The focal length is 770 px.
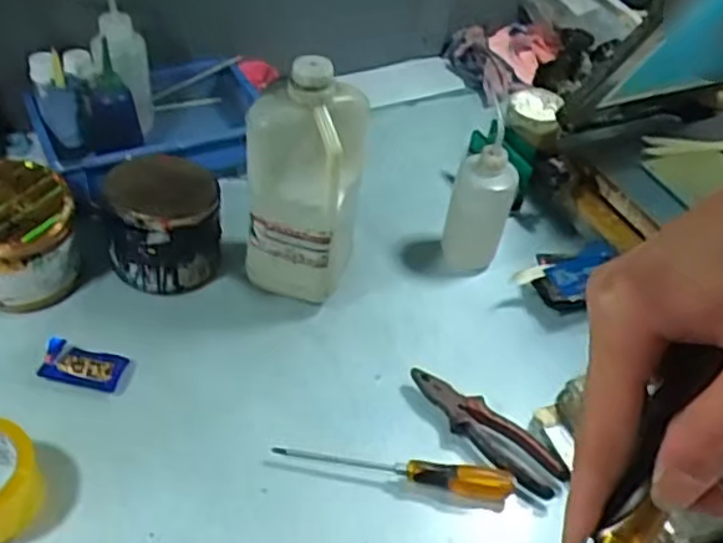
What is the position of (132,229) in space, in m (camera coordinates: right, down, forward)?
(-0.261, -0.048, 0.874)

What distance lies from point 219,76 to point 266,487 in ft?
2.33

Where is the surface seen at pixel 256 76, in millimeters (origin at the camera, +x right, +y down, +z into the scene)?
(-171, -318, 1250)

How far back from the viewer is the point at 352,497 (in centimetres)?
76.9

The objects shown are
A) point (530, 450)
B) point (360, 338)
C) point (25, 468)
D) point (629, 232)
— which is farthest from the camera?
point (629, 232)

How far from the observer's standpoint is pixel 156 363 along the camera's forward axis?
2.805 ft

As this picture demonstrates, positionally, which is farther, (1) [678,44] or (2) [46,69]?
(2) [46,69]

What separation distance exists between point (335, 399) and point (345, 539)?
0.517ft

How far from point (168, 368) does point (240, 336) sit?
0.09m

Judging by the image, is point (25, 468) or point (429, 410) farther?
point (429, 410)

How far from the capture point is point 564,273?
95.0 cm

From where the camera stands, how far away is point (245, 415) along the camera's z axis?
80.6cm

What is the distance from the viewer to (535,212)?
3.550 feet

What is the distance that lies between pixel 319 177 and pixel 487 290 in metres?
0.30

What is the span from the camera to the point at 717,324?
24.7cm

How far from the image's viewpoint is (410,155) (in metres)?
1.21

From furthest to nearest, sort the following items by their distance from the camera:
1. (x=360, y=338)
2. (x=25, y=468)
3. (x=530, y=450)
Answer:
1. (x=360, y=338)
2. (x=530, y=450)
3. (x=25, y=468)

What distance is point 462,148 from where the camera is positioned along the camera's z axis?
1.23 m

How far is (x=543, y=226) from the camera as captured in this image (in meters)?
1.07

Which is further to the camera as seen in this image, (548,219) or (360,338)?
(548,219)

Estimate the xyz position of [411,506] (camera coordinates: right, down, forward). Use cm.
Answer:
(5.0, 23.5, 76.6)

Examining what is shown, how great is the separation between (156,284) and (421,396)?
1.129ft

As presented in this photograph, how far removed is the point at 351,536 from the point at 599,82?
0.61 m
